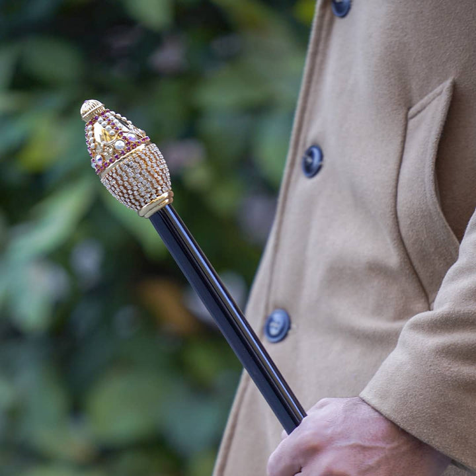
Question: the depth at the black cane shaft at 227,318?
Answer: Roughly 40.1 inches.

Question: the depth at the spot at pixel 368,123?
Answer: Roughly 43.8 inches.

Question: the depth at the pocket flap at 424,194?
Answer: Roughly 40.8 inches.

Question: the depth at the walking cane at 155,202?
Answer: Roughly 39.7 inches.

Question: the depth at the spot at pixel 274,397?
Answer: Roughly 40.2 inches.

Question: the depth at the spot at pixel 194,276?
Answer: Roughly 40.1 inches.

